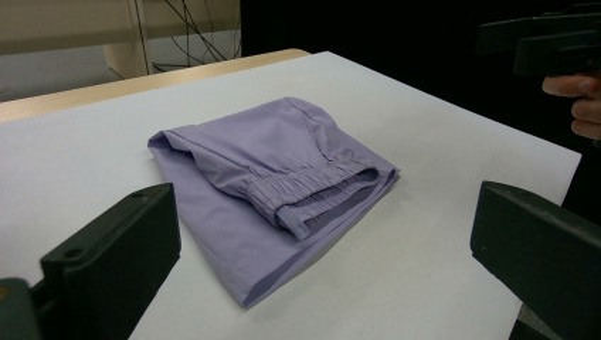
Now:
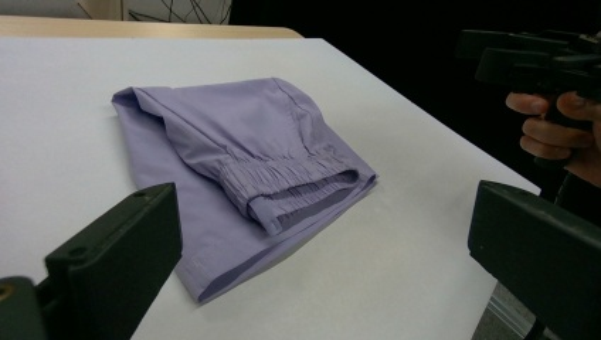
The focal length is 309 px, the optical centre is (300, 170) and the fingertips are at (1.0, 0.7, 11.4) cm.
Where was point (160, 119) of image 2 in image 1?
[190, 154]
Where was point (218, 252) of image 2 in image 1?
[255, 261]
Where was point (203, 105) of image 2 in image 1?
[225, 134]
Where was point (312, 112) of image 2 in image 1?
[325, 122]
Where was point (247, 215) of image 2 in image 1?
[276, 225]
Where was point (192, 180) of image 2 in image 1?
[224, 201]
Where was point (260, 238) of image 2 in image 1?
[291, 243]
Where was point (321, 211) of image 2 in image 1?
[346, 211]
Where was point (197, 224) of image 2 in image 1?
[234, 239]
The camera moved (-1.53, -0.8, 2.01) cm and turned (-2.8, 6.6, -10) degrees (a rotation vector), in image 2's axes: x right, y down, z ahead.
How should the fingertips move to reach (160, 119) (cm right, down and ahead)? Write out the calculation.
Same point in image 1: (190, 154)
Lens distortion: small
Without the rotation = (190, 154) rotated by (2.8, -6.6, 10) degrees = (154, 115)
Shift in x = 154 - 160 = -6 px, too small to triangulate
Estimated depth ~ 28.8 cm
Right of the camera = (x - centre x) * depth / focal length = (160 - 300) * 28.8 / 309 = -13.0 cm
Down from the camera = (y - centre y) * depth / focal length = (119 - 170) * 28.8 / 309 = -4.8 cm
Offset = (right, down, depth) - fingertips = (-13.0, -4.8, 28.8) - (1.0, 0.7, 11.4) = (-14.0, -5.5, 17.4) cm
If I closed now, would that point be between the fingertips? no
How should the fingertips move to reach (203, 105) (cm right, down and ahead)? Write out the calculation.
Same point in image 1: (225, 134)
Lens distortion: small
Without the rotation = (225, 134) rotated by (2.8, -6.6, 10) degrees = (195, 101)
Shift in x = 195 - 203 = -8 px, too small to triangulate
Estimated depth ~ 33.0 cm
Right of the camera = (x - centre x) * depth / focal length = (203 - 300) * 33.0 / 309 = -10.4 cm
Down from the camera = (y - centre y) * depth / focal length = (105 - 170) * 33.0 / 309 = -6.9 cm
Offset = (right, down, depth) - fingertips = (-10.4, -6.9, 33.0) - (1.0, 0.7, 11.4) = (-11.4, -7.6, 21.6) cm
If I closed now, would that point be between the fingertips? no
